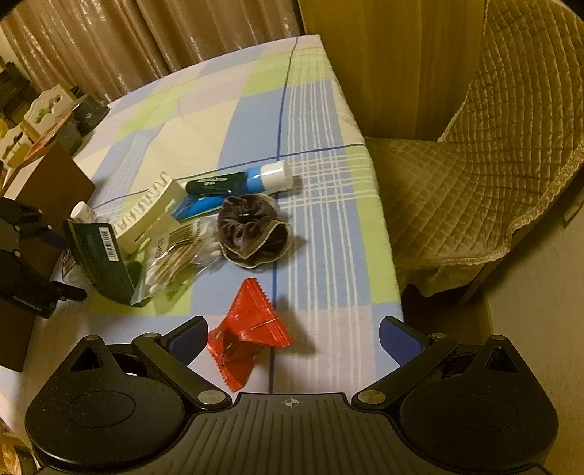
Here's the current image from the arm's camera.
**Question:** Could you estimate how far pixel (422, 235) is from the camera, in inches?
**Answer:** ~21.5 in

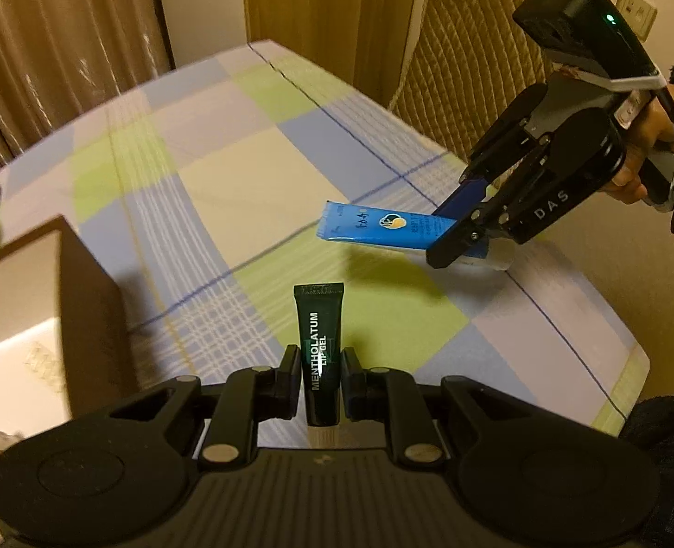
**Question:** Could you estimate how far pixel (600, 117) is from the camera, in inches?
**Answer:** ~4.9 in

